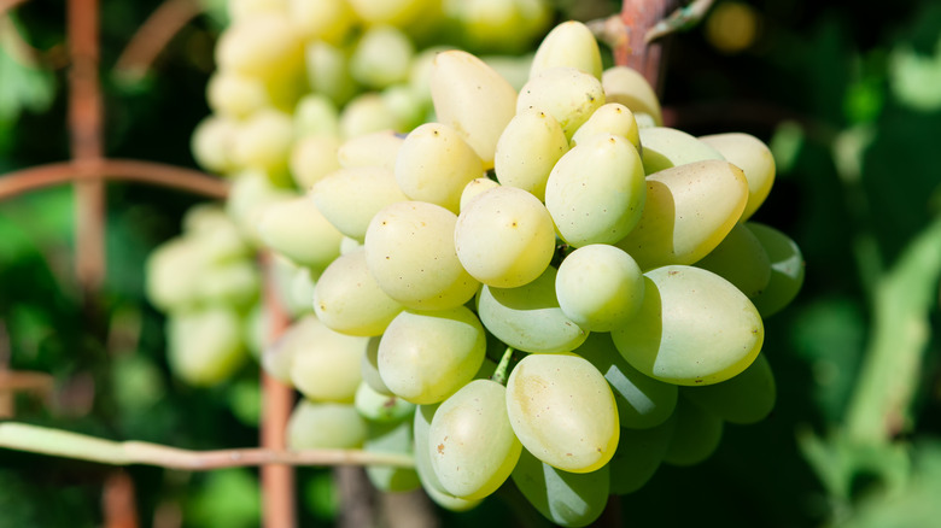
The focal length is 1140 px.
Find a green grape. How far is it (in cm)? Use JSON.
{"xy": [690, 328], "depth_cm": 20.2}
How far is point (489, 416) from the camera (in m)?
0.212
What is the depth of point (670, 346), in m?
0.204
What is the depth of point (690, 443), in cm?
23.7
